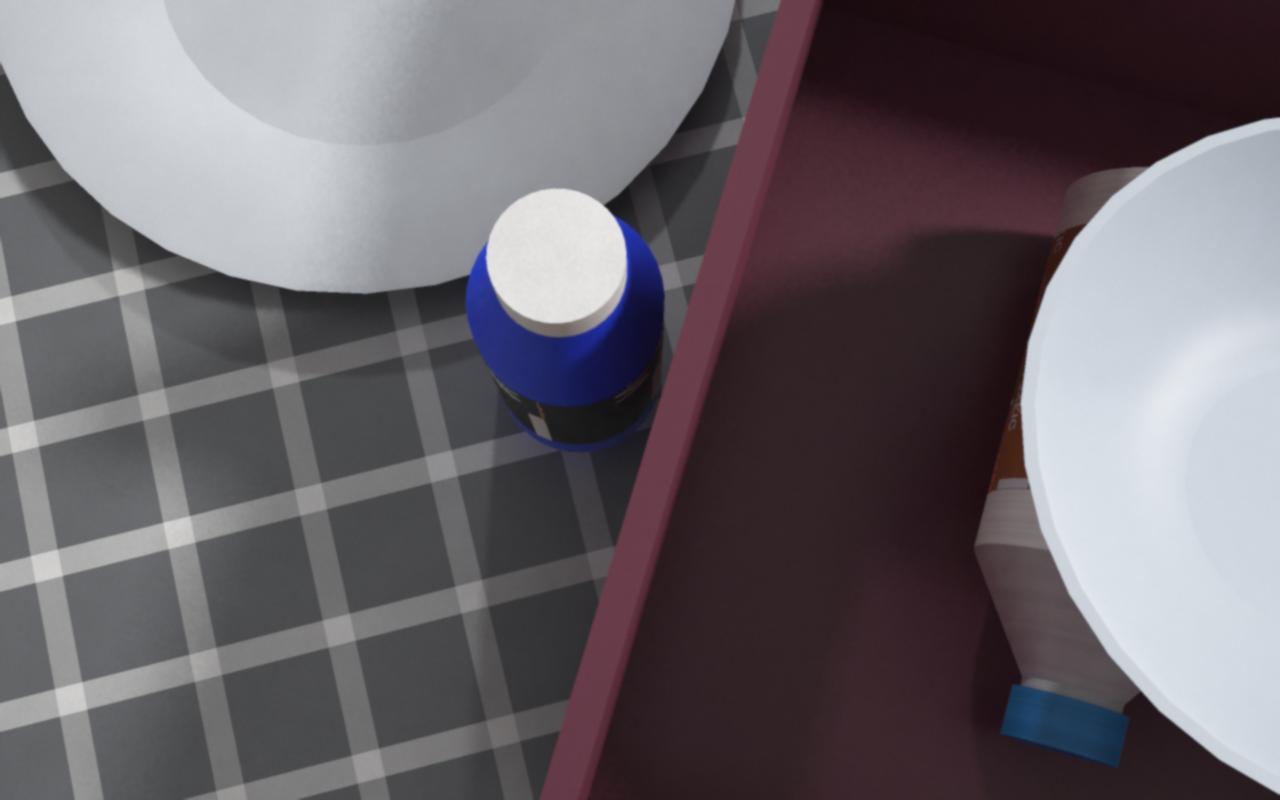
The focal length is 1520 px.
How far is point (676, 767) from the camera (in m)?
0.424
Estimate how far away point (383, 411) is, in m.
0.447
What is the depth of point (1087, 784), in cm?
42.3
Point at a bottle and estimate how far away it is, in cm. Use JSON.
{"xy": [569, 320], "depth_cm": 32.5}
